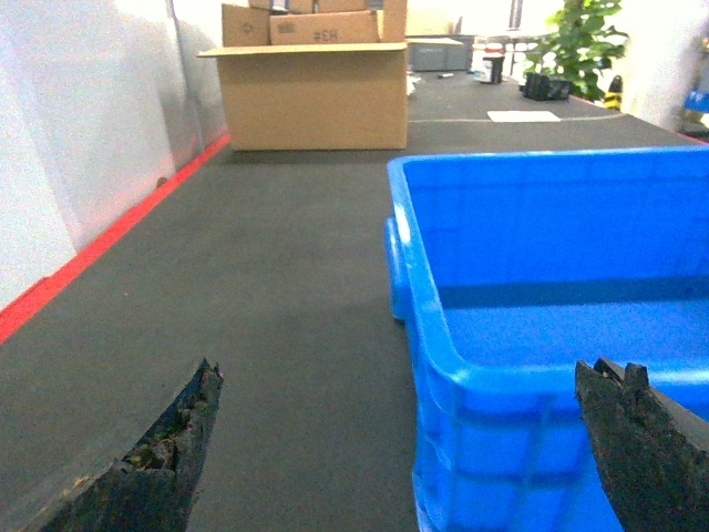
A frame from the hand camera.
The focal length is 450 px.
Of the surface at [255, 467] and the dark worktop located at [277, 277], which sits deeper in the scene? the dark worktop located at [277, 277]
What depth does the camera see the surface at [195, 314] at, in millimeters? approximately 550mm
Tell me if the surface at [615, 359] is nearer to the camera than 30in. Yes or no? yes
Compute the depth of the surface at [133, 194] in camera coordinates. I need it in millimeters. approximately 893mm
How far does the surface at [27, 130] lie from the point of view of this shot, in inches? approximately 24.6in
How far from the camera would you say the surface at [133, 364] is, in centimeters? approximately 47.2cm
